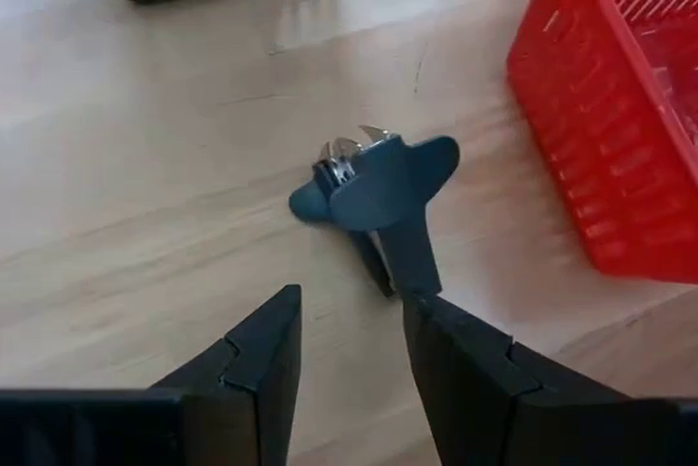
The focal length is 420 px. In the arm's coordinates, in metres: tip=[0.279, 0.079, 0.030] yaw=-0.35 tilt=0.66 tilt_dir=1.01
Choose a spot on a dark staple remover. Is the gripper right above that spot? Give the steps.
Dark staple remover: at (375, 194)
Spot straight below the gripper: (331, 320)
Error right in the image ≈ 0.003 m
Error up in the image ≈ 0.026 m
Image right, in the arm's axes = (cos(yaw), sin(yaw)) = (cos(-0.35), sin(-0.35)) = (0.939, -0.343)
Image up, in the arm's axes = (-sin(yaw), cos(yaw)) = (0.343, 0.939)
Move = error right × image right + error up × image up = 0.003 × (0.939, -0.343) + 0.026 × (0.343, 0.939) = (0.012, 0.023) m
Target = tip + move = (0.279, 0.079) + (0.012, 0.023) = (0.291, 0.102) m
Length of the move = √(0.012² + 0.023²) = 0.026 m
Lined up (within 0.02 m)? 0.026 ≥ 0.02, so no
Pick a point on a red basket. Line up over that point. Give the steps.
Red basket: at (621, 154)
Spot straight below the gripper: (331, 320)
Error right in the image ≈ 0.073 m
Error up in the image ≈ 0.040 m
Image right, in the arm's axes = (cos(yaw), sin(yaw)) = (cos(-0.35), sin(-0.35)) = (0.939, -0.343)
Image up, in the arm's axes = (-sin(yaw), cos(yaw)) = (0.343, 0.939)
Move = error right × image right + error up × image up = 0.073 × (0.939, -0.343) + 0.040 × (0.343, 0.939) = (0.082, 0.013) m
Target = tip + move = (0.279, 0.079) + (0.082, 0.013) = (0.361, 0.092) m
Length of the move = √(0.082² + 0.013²) = 0.083 m
Lined up before the move (within 0.02 m)? 0.083 ≥ 0.02, so no
